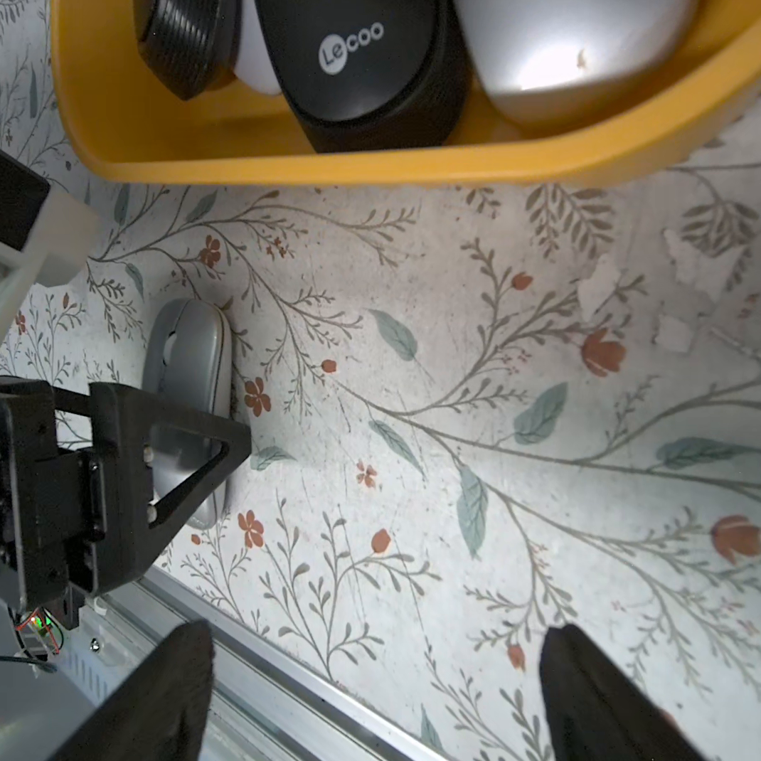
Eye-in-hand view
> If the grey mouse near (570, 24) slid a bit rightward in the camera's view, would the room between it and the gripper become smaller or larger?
larger
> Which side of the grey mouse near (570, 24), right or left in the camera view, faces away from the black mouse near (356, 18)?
right
